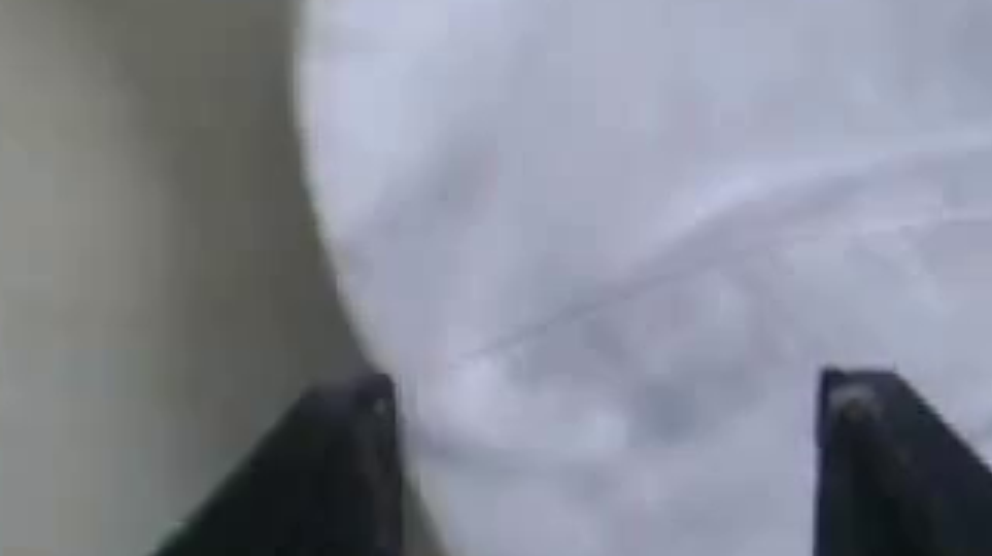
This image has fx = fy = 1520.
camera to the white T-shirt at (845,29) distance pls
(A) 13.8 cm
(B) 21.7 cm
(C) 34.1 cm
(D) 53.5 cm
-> B
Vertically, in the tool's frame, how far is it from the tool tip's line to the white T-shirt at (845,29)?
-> up: 0.3 cm
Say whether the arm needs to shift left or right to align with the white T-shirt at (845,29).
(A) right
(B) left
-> A
